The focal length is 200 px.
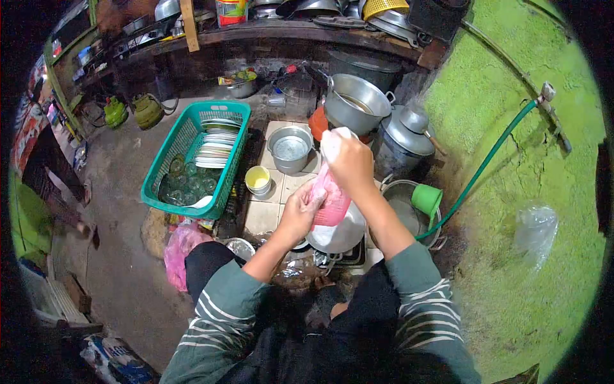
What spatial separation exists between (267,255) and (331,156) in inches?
8.04

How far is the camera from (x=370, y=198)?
1.076ft

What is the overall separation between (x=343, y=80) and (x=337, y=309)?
39.04 inches

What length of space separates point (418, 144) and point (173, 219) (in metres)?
1.263

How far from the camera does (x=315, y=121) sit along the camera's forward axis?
1021 millimetres

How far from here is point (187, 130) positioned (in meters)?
0.908

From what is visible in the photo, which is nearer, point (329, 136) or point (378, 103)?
point (329, 136)

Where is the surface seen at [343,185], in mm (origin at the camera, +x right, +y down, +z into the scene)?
(58, -3, 352)

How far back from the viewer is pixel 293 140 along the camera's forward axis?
3.402ft

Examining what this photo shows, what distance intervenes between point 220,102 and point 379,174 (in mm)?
953

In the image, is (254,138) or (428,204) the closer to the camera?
(428,204)

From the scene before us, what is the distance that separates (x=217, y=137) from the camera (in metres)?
0.869

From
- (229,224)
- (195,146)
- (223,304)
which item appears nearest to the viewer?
(223,304)

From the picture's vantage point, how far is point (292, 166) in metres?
1.069

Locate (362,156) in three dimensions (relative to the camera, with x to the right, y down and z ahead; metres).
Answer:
(0.089, -0.055, 0.331)

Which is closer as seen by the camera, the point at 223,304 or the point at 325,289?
the point at 223,304

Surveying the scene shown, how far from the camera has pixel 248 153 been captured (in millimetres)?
1018

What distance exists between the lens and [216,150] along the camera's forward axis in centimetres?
84.6

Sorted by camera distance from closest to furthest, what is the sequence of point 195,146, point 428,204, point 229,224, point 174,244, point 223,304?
point 223,304, point 174,244, point 428,204, point 229,224, point 195,146

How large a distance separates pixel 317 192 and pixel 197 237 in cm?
69.2

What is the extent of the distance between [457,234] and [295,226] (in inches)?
30.52

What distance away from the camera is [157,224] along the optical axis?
2.517ft

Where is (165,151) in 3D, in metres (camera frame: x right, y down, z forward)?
(-0.719, -0.180, 0.761)
